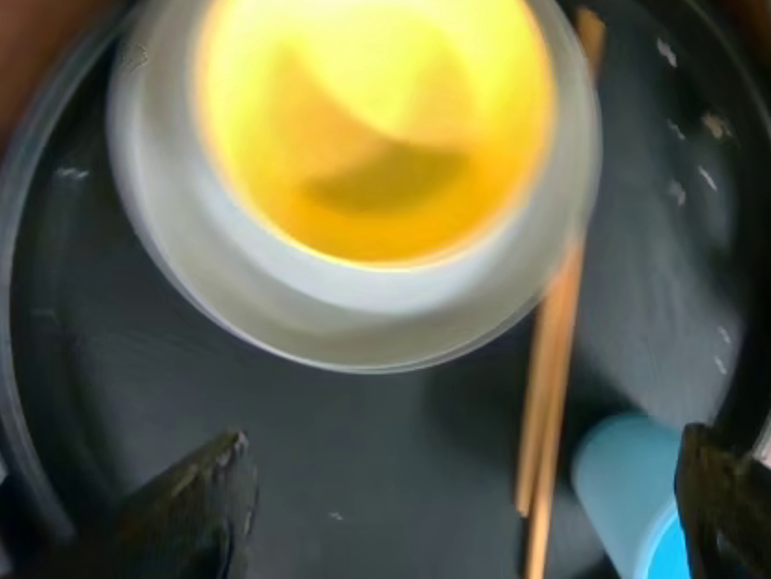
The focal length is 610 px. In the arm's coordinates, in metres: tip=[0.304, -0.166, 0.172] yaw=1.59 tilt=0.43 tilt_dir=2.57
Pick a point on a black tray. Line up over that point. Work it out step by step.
Black tray: at (123, 377)
Spot straight below the gripper: (367, 279)
Gap right in the picture ≈ -0.100 m
Gap up in the picture ≈ -0.038 m
Picture right, in the arm's axes = (cos(yaw), sin(yaw)) = (cos(1.59), sin(1.59)) = (-0.019, 1.000)
Picture up, in the arm's axes = (-sin(yaw), cos(yaw)) = (-1.000, -0.019)
Move = gap right * picture right + gap up * picture up = -0.100 * (-0.019, 1.000) + (-0.038) * (-1.000, -0.019) = (0.040, -0.099) m
New position = tip + move = (0.304, -0.166) + (0.040, -0.099) = (0.344, -0.265) m
Distance to move = sqrt(0.040^2 + (-0.099)^2) = 0.107 m
Lined up before moving (within 0.02 m)? 0.107 >= 0.02, so no
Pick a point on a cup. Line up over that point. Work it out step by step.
Cup: at (624, 460)
Spot straight below the gripper: (367, 279)
Gap right in the picture ≈ 0.114 m
Gap up in the picture ≈ -0.083 m
Picture right, in the arm's axes = (cos(yaw), sin(yaw)) = (cos(1.59), sin(1.59)) = (-0.019, 1.000)
Picture up, in the arm's axes = (-sin(yaw), cos(yaw)) = (-1.000, -0.019)
Move = gap right * picture right + gap up * picture up = 0.114 * (-0.019, 1.000) + (-0.083) * (-1.000, -0.019) = (0.081, 0.116) m
New position = tip + move = (0.304, -0.166) + (0.081, 0.116) = (0.385, -0.050) m
Distance to move = sqrt(0.081^2 + 0.116^2) = 0.141 m
Lined up before moving (within 0.02 m)? 0.141 >= 0.02, so no
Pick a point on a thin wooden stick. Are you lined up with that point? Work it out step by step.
Thin wooden stick: at (591, 30)
Spot straight below the gripper: (367, 279)
Gap right in the picture ≈ 0.102 m
Gap up in the picture ≈ 0.114 m
Picture right, in the arm's axes = (cos(yaw), sin(yaw)) = (cos(1.59), sin(1.59)) = (-0.019, 1.000)
Picture up, in the arm's axes = (-sin(yaw), cos(yaw)) = (-1.000, -0.019)
Move = gap right * picture right + gap up * picture up = 0.102 * (-0.019, 1.000) + 0.114 * (-1.000, -0.019) = (-0.116, 0.100) m
New position = tip + move = (0.304, -0.166) + (-0.116, 0.100) = (0.188, -0.066) m
Distance to move = sqrt((-0.116)^2 + 0.100^2) = 0.153 m
Lined up (within 0.02 m)? 0.153 >= 0.02, so no
